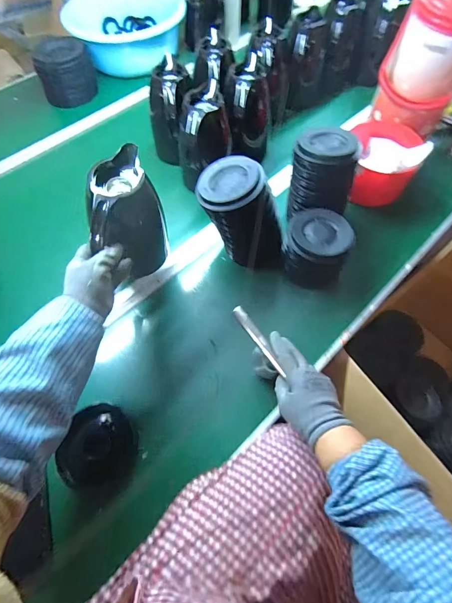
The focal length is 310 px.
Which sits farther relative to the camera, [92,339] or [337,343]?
[337,343]

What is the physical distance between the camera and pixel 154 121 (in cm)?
73.4

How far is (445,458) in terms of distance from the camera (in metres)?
0.699

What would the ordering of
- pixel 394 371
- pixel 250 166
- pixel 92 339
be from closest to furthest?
pixel 92 339 < pixel 250 166 < pixel 394 371

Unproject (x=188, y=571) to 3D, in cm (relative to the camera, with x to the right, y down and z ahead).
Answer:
(-4.5, 31.4, 37.7)

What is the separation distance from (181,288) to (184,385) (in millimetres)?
197

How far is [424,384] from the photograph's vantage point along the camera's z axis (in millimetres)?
769

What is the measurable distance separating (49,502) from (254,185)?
579mm

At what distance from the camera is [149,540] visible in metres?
0.427

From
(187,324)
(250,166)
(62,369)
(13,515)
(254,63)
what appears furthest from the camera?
(254,63)

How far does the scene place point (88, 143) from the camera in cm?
90.7

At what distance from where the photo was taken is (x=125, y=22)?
1060 mm

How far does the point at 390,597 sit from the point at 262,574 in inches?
5.75

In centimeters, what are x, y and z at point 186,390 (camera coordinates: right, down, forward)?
(-6.9, 15.4, 55.3)

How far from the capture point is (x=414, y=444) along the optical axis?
55.1 cm

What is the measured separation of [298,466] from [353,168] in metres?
0.518

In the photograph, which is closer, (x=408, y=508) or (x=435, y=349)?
(x=408, y=508)

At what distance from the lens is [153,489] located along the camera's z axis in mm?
487

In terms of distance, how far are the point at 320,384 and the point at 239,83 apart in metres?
0.600

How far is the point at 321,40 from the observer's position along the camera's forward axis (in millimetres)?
791

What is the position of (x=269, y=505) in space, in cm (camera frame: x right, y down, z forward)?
(5.5, 25.7, 40.9)

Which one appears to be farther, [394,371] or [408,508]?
[394,371]

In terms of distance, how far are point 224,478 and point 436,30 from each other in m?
0.880
